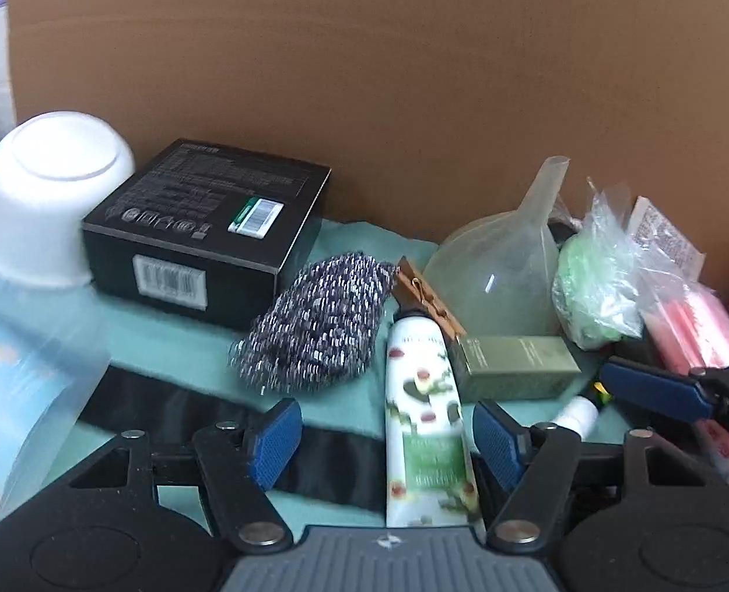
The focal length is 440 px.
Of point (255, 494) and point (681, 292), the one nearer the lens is point (255, 494).
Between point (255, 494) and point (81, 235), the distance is 16.6 cm.
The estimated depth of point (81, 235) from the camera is 17.2 cm.
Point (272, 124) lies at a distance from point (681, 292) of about 24.2 cm.
